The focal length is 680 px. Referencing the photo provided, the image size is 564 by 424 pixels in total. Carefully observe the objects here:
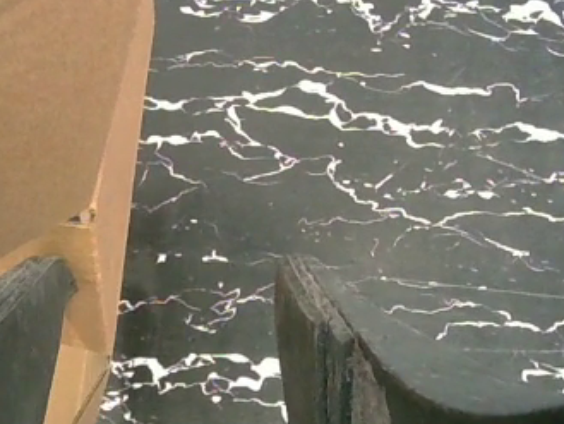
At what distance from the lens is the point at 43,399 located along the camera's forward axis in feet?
0.459

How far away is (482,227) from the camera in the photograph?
0.451 m

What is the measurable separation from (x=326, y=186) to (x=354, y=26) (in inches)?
6.18

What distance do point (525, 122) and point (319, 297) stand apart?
0.421 meters

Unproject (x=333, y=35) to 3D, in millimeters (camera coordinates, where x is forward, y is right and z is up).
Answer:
(543, 40, 141)

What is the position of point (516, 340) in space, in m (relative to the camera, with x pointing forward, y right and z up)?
(0.411, 0.135, -0.074)

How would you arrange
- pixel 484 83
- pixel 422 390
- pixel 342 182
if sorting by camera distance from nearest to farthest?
pixel 422 390 < pixel 342 182 < pixel 484 83

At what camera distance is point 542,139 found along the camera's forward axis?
490 mm

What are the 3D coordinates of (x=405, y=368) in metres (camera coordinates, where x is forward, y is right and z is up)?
(0.085, 0.015, -0.019)

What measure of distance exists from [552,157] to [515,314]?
126mm

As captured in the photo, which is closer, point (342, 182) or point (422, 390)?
point (422, 390)

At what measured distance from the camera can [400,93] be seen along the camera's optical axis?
51.1 centimetres

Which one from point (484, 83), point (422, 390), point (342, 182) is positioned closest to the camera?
point (422, 390)

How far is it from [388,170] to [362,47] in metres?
0.119

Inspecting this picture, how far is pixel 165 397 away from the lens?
38.6 centimetres

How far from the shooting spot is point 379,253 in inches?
17.29

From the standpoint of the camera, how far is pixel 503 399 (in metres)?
0.071

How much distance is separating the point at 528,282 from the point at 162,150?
0.256m

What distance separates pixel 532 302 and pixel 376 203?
0.111 meters

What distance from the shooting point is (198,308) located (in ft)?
1.365

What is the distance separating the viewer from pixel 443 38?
0.542m

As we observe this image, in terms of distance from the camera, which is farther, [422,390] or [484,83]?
[484,83]
